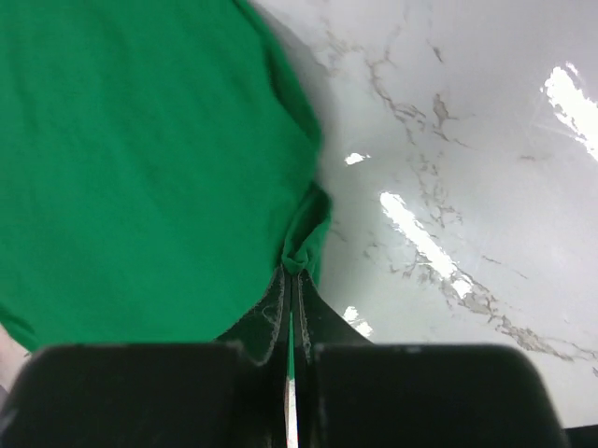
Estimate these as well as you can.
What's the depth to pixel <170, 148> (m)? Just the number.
0.229
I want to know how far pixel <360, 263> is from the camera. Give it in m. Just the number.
0.204
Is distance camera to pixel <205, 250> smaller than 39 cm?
yes
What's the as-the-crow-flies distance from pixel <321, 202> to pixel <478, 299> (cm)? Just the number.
9.3
